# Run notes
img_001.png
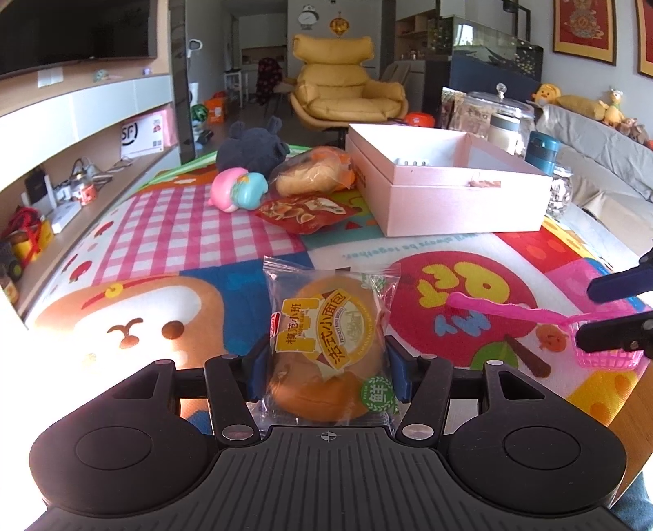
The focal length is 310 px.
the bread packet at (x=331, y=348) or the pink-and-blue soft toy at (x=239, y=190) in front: bread packet
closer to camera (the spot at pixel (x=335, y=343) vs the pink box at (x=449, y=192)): spot at pixel (x=335, y=343)
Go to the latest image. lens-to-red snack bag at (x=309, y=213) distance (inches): 10.8
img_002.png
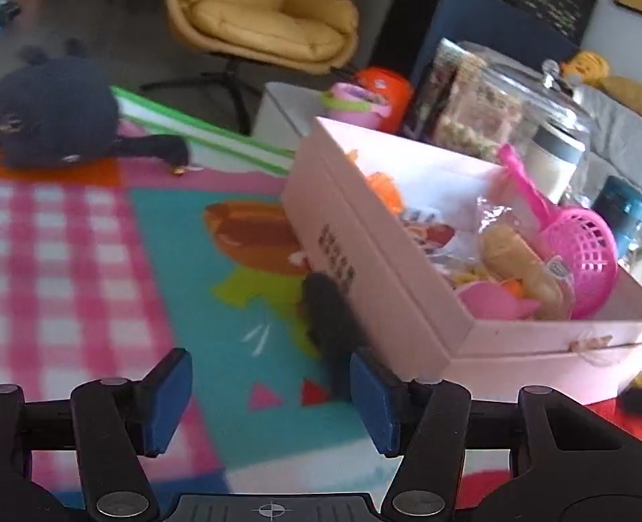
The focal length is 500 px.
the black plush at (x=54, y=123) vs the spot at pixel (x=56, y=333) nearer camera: spot at pixel (x=56, y=333)
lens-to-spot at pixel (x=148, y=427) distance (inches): 3.6
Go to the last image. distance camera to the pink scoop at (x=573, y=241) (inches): 12.3
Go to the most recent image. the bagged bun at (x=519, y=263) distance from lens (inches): 11.3
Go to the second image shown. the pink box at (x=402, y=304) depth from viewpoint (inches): 8.2
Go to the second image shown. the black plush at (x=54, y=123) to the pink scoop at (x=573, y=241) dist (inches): 13.2
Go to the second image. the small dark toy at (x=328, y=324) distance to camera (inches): 9.3
